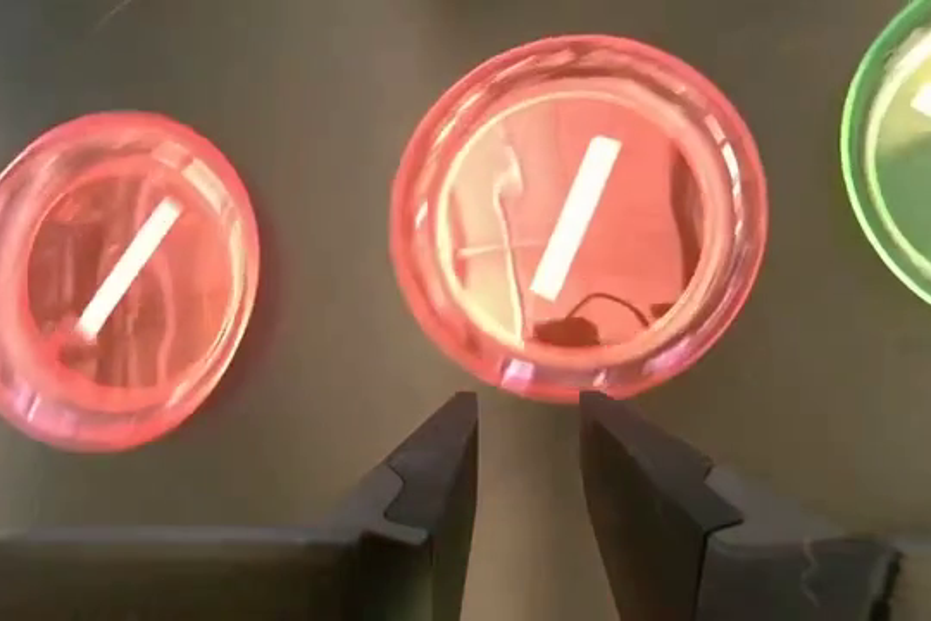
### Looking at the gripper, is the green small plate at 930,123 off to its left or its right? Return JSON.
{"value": "right"}

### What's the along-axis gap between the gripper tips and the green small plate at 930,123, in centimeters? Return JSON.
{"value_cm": 15.5}

